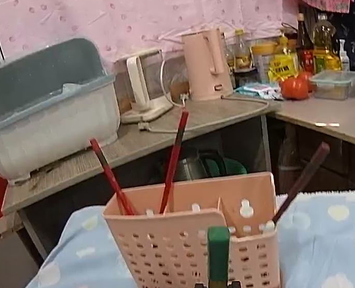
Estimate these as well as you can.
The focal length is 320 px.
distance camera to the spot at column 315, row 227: 17 in.
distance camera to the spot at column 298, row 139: 41 in.
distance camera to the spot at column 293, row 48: 45 in.
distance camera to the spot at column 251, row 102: 39 in.
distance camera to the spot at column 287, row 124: 41 in.
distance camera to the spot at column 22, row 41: 37 in.
